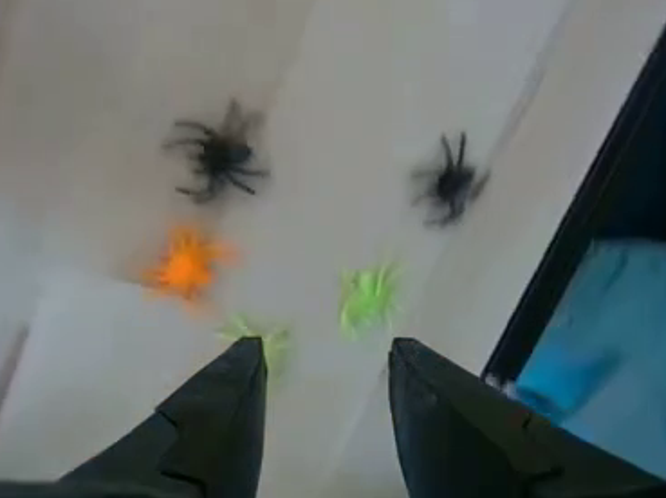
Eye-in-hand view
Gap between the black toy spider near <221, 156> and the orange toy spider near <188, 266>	0.9 cm
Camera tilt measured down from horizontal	57 deg
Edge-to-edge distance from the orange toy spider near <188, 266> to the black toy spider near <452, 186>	7.6 cm
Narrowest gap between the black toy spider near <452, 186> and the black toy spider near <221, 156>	6.2 cm
